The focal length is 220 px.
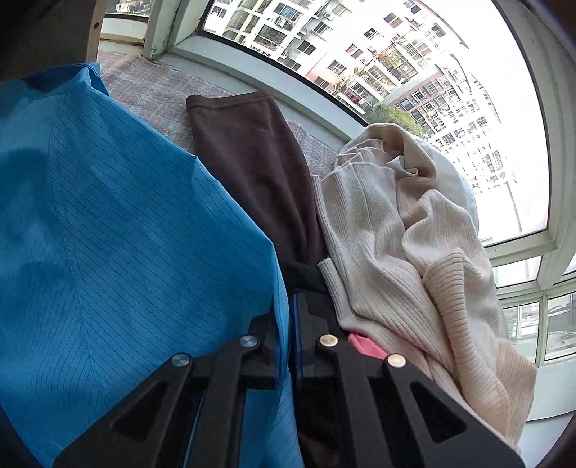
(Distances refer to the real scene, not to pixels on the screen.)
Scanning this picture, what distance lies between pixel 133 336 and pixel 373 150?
328mm

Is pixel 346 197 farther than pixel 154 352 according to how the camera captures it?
Yes

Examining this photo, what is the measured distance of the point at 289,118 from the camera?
247 mm

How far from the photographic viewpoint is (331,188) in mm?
225

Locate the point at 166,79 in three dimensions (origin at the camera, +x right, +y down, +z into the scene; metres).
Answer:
(-0.139, -0.184, 0.174)

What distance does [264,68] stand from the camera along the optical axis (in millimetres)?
227

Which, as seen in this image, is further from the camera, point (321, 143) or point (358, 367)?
point (321, 143)

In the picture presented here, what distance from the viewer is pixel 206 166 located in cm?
17.8

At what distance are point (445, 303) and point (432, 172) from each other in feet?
0.64

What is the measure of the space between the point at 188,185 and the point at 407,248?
0.21 metres

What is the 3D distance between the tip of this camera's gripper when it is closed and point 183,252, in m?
0.08

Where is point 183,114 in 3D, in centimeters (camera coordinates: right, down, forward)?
(-10.7, -12.8, 18.0)

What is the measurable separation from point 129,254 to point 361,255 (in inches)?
7.71

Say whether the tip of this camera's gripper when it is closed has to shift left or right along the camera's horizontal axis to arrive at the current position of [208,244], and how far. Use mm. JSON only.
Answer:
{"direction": "left", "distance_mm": 52}

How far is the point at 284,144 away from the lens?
0.716 ft

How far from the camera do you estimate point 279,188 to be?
20.1 centimetres

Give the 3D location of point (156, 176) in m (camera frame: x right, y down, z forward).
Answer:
(-0.086, -0.042, 0.122)

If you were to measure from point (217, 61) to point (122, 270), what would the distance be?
0.841ft

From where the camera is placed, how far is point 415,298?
16.1cm

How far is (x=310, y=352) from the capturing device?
0.08m

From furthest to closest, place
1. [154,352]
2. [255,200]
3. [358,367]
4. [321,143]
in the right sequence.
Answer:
[321,143]
[255,200]
[154,352]
[358,367]

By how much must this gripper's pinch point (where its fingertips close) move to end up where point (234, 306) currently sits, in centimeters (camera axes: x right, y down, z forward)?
(-3.7, 0.8, 1.3)

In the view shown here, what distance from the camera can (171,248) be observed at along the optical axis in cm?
13.2

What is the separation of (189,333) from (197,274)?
0.04 meters

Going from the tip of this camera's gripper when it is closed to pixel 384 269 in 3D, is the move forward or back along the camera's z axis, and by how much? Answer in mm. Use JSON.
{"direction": "forward", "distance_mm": 54}

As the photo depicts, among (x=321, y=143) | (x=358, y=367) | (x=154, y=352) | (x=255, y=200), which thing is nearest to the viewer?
(x=358, y=367)

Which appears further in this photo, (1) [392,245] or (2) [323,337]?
(1) [392,245]
